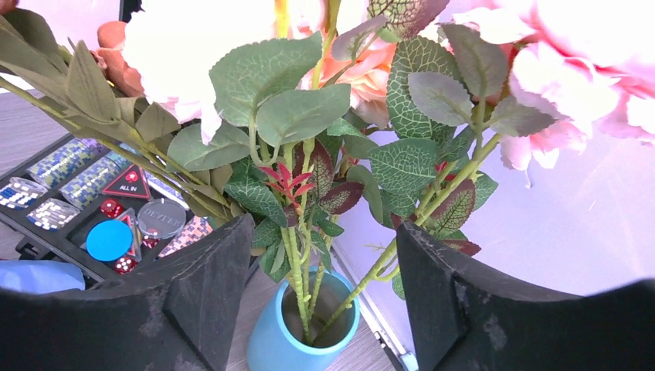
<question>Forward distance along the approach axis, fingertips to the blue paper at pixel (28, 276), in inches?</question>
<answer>2.8 in.</answer>
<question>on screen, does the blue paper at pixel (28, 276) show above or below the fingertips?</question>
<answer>Below.</answer>
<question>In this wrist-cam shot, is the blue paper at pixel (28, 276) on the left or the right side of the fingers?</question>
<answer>Left.</answer>
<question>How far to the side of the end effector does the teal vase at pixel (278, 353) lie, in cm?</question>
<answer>Left by 4.1 cm.</answer>
